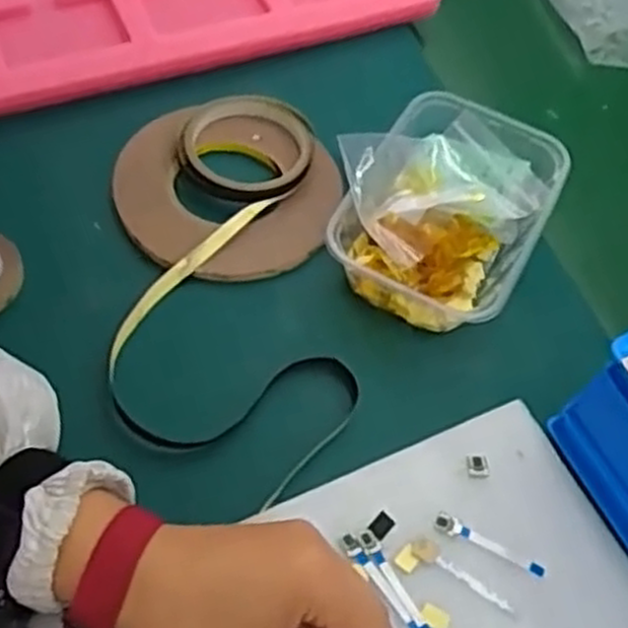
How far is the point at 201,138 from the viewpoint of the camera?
0.568 metres

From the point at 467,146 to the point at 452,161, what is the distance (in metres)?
0.017

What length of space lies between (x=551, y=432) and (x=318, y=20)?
372mm

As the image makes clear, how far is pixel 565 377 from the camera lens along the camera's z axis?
1.581ft

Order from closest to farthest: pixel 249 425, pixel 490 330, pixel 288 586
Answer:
1. pixel 288 586
2. pixel 249 425
3. pixel 490 330

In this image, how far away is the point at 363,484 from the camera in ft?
1.449

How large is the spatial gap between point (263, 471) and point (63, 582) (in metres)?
0.135

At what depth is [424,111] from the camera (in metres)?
0.562

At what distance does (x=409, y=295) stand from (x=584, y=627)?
200mm

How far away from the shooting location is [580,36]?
69.8 cm

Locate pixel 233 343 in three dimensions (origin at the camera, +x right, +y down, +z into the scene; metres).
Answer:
(-0.049, 0.018, 0.488)

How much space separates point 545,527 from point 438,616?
7.9 centimetres

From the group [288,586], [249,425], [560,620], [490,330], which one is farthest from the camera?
[490,330]

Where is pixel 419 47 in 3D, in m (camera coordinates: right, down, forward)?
(0.091, -0.232, 0.702)

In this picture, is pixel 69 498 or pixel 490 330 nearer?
pixel 69 498

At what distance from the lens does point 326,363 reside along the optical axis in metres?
0.486

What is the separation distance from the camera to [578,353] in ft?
1.597

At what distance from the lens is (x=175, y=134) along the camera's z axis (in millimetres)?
565

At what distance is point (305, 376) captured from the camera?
0.481 m

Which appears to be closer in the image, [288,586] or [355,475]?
[288,586]

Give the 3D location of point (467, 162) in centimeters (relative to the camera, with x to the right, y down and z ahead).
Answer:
(10.4, -10.3, 55.4)

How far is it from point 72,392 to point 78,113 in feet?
0.799

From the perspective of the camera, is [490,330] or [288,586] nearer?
[288,586]
